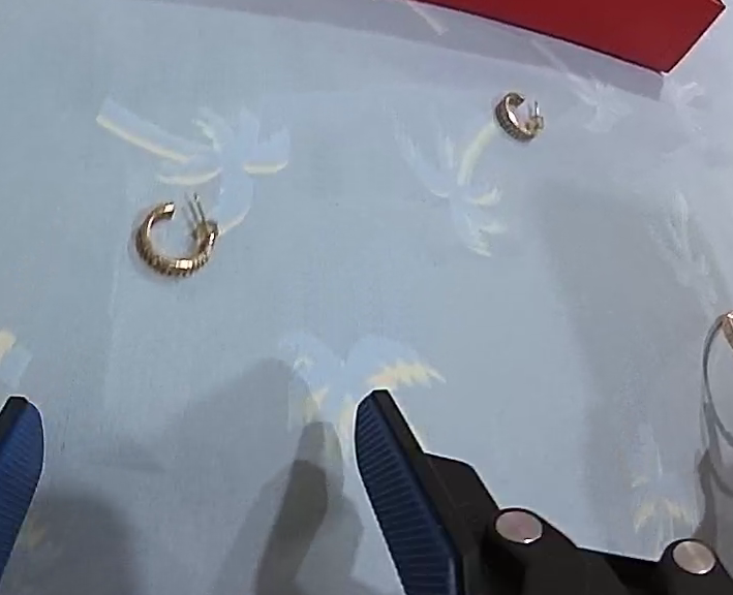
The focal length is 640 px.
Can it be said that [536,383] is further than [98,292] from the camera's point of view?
Yes

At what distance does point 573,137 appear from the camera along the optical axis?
22.7 cm

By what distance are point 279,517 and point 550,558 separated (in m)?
0.068

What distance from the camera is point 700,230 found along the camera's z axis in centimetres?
24.1

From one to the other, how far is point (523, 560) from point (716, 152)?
27.4 cm

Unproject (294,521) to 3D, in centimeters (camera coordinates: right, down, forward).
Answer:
(-1.4, 4.8, 13.0)

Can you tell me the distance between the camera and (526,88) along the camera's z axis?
229 millimetres

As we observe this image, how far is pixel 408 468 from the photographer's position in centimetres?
10.0

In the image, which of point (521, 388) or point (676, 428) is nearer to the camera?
point (521, 388)

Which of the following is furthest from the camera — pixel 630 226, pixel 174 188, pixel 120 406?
pixel 630 226

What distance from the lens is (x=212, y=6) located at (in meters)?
0.183

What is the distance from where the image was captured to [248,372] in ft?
0.458

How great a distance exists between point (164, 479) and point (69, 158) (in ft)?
0.267

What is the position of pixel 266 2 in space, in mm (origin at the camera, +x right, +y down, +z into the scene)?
(-30, -98, 193)

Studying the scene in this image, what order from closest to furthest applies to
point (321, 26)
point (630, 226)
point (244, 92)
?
point (244, 92)
point (321, 26)
point (630, 226)

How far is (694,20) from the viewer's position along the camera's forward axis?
0.824 ft

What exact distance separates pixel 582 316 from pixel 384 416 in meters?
0.101

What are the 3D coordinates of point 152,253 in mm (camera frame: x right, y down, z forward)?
(-49, -10, 139)

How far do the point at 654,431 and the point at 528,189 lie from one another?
88 mm

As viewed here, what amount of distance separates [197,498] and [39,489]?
3.2 centimetres

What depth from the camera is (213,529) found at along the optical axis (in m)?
0.122

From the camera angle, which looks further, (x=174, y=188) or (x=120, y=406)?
(x=174, y=188)

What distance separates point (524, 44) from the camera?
24.1 cm
